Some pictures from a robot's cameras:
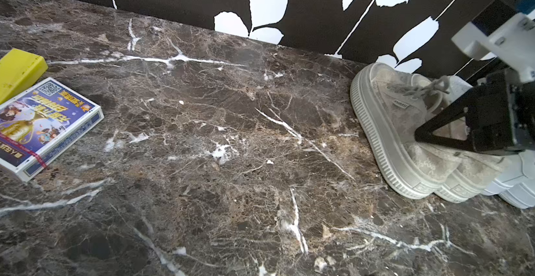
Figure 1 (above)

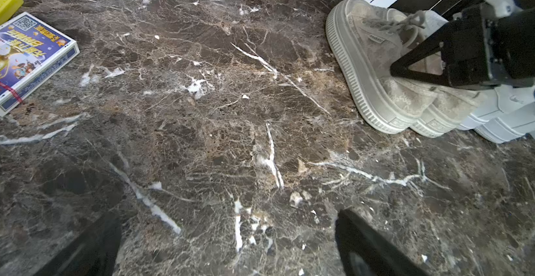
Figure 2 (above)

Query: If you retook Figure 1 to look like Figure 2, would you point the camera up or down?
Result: Down
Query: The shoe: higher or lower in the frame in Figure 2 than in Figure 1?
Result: Higher
